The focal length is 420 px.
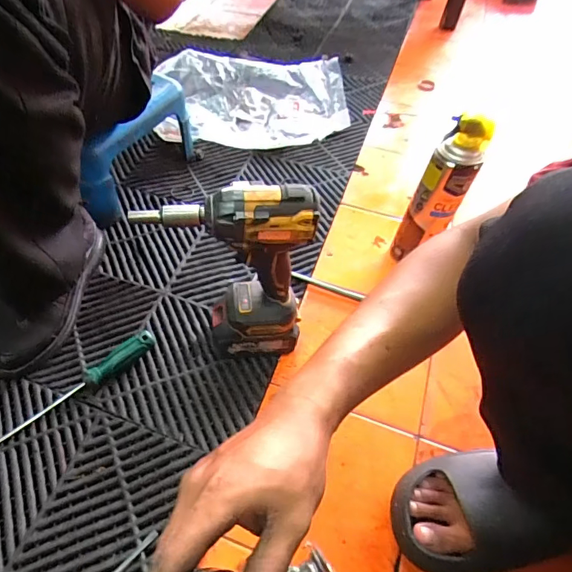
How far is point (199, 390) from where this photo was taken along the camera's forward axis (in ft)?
1.828

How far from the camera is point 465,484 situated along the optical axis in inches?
18.65

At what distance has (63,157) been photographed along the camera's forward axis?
0.383 meters

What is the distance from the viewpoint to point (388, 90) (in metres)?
1.127

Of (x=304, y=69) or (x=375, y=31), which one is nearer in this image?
(x=304, y=69)

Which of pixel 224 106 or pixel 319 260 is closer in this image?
pixel 319 260

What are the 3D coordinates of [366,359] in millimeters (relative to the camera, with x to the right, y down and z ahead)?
(56, 54, 316)

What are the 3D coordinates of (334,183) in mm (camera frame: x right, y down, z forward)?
(88, -197, 871)

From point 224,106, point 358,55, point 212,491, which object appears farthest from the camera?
point 358,55

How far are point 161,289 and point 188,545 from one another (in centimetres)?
49.0

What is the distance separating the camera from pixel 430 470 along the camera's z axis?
0.489m

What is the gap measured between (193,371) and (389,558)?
32.0 centimetres

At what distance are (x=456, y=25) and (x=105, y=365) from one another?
146.4 centimetres

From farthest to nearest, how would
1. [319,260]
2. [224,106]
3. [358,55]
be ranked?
[358,55], [224,106], [319,260]

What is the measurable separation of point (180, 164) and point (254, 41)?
0.581 meters

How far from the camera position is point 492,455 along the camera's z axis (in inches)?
19.87

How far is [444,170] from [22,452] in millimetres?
657

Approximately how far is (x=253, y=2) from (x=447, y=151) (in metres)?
1.144

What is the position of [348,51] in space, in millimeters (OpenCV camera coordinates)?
(151, -614, 1207)

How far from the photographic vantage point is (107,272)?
66.7 cm

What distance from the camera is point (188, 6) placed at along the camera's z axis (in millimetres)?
1396

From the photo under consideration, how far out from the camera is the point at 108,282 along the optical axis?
2.134ft

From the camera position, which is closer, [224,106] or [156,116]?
[156,116]
